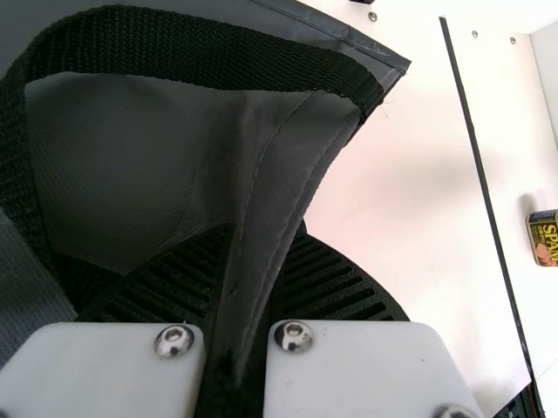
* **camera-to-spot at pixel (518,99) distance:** 62.4cm.
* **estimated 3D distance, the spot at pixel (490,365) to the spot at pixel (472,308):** 8.8cm.
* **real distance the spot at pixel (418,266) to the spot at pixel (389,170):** 12.9cm.
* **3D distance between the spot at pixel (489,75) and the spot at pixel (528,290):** 37.1cm.
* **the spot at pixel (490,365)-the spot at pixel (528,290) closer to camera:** The spot at pixel (490,365).
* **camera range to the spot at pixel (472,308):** 47.6cm.
